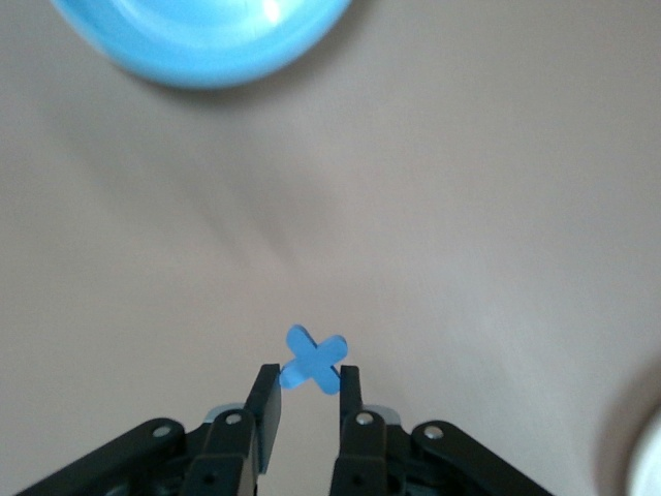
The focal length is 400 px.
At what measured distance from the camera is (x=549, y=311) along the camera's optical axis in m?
0.26

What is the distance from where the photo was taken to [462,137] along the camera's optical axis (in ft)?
0.80

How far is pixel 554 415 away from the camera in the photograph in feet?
0.90

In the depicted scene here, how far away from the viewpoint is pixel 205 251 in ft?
0.86

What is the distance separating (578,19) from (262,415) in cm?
27.1

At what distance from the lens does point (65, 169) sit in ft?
0.84

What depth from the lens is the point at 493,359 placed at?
0.884 feet

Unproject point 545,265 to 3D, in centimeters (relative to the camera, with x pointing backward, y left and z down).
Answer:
(-25.7, -13.7, 0.8)

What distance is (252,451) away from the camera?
10.6cm

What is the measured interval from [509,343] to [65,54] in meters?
0.34

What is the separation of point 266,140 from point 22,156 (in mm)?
159

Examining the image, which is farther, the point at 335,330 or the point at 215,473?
the point at 335,330

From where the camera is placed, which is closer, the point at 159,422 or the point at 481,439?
the point at 159,422

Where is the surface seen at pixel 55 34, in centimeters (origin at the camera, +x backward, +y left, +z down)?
(-24.2, 16.9, -13.2)

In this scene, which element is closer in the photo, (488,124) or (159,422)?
(159,422)

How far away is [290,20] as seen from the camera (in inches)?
8.77

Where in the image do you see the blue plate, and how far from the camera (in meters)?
[207,42], 0.227 meters

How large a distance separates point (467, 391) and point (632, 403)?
0.11m
